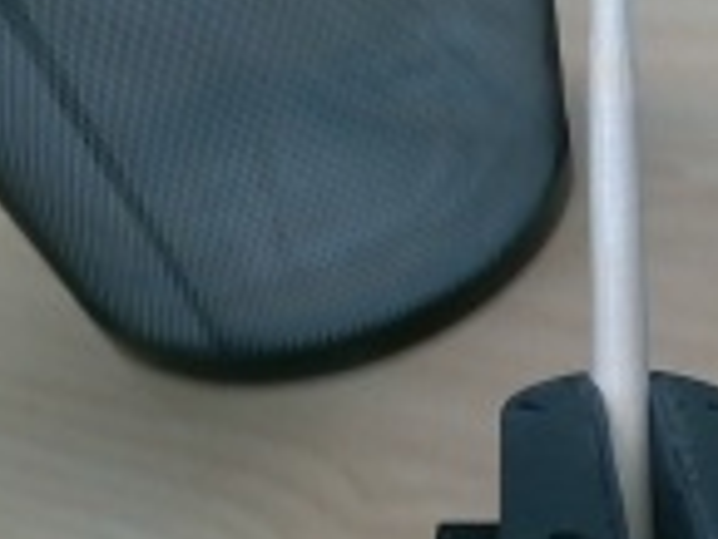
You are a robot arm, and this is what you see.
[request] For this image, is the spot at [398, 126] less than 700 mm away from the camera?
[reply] yes
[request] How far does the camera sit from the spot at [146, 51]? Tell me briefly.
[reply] The depth is 275 mm.
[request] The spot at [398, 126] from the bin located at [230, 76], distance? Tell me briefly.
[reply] roughly 50 mm
